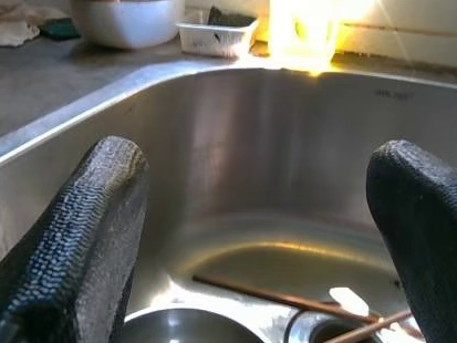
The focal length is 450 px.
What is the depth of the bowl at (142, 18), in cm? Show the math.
Physical size ≈ 12.1 cm
Edge pixels: (72, 18), (182, 18)
Size in pixels = 182 - 72 = 110 px
Distance from the camera = focal length * physical size / size in pixels = 450 * 12.1 / 110 = 49.5 cm
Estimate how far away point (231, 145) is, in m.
0.467
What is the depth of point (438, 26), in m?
0.456
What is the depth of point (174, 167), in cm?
43.4
